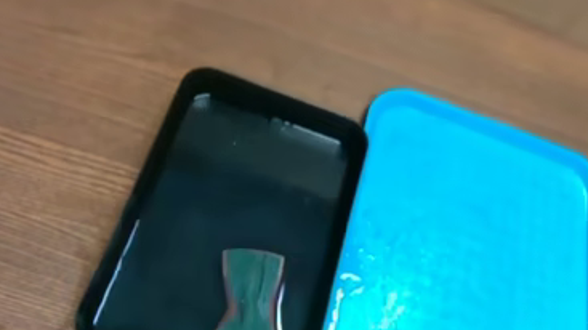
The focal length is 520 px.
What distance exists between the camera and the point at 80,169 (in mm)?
481

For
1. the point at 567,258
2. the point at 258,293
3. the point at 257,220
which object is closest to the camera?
the point at 258,293

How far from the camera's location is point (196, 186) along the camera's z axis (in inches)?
19.35

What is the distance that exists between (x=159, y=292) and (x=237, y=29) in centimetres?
29.2

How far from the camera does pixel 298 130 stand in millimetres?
536

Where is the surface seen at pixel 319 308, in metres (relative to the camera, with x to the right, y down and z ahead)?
(0.023, 0.127, 0.452)

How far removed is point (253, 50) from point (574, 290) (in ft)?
1.416

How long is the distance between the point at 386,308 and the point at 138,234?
0.764ft

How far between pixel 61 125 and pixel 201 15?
18.6 cm

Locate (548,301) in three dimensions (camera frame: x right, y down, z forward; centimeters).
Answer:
(26.7, 14.3, 51.2)

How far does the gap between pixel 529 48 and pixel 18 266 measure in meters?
0.625

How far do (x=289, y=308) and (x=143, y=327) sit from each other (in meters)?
0.121

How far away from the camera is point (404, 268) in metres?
0.498

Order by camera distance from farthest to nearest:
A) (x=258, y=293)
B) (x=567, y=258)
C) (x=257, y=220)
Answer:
(x=567, y=258)
(x=257, y=220)
(x=258, y=293)

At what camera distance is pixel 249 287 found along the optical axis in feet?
1.433

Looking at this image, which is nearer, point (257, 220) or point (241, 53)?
point (257, 220)

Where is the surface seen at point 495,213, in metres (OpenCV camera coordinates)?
(0.220, 0.053, 0.546)

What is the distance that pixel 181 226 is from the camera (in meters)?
0.472

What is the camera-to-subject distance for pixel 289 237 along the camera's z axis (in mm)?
486

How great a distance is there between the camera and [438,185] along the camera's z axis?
0.547 m

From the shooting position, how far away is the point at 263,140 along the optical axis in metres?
0.525

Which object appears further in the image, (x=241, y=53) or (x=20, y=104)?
(x=241, y=53)

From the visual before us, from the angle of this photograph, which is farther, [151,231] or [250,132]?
[250,132]
